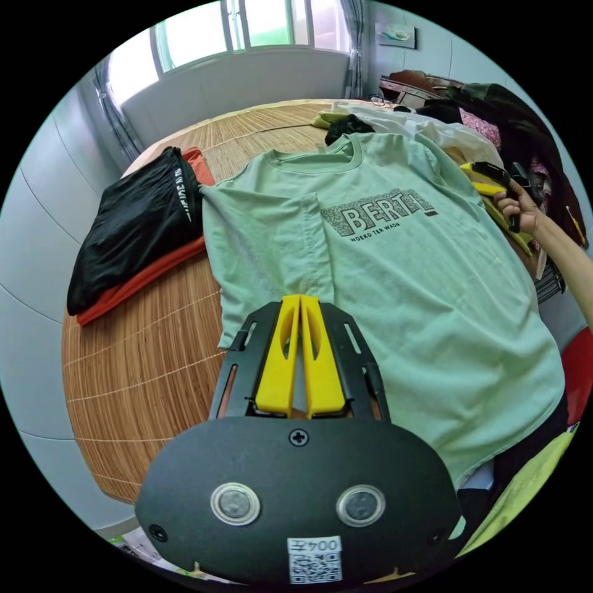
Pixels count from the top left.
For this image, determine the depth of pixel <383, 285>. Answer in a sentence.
Pixel <383, 285> has a depth from the camera of 15.3cm.
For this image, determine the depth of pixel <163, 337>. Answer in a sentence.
Pixel <163, 337> has a depth from the camera of 15.0cm.
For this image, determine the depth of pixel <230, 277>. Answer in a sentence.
Pixel <230, 277> has a depth from the camera of 15.6cm.
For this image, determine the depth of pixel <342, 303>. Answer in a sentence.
Pixel <342, 303> has a depth from the camera of 14.9cm.
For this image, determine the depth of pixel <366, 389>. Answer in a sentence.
Pixel <366, 389> has a depth from the camera of 6.5cm.
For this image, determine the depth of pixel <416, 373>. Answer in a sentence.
Pixel <416, 373> has a depth from the camera of 12.1cm.
